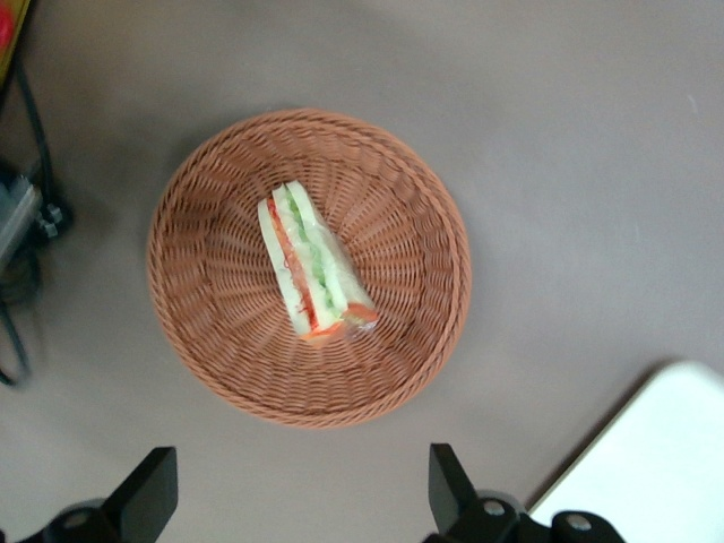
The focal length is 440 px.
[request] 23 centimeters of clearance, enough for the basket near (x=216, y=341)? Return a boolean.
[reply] false
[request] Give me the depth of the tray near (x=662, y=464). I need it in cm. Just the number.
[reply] 47.0
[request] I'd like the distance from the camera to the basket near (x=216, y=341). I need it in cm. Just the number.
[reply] 44.0
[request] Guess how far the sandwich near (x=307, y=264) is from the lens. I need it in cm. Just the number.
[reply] 34.4
